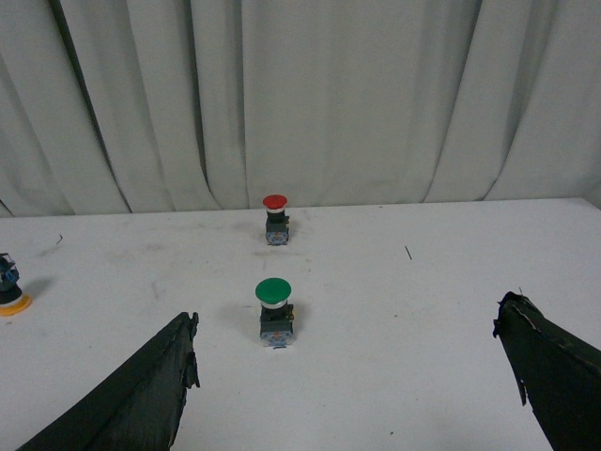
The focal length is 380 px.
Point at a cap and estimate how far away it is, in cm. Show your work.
Location: (274, 290)
Endpoints: (260, 299), (288, 285)
Apparent size = √((288 − 260)² + (299 − 285)²) = 31 px
True size ≈ 3.3 cm
Depth = focal length × true size / apparent size = 380 × 3.3 / 31 = 40.5 cm
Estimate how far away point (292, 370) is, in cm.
39.9
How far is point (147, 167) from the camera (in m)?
0.653
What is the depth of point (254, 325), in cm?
45.8
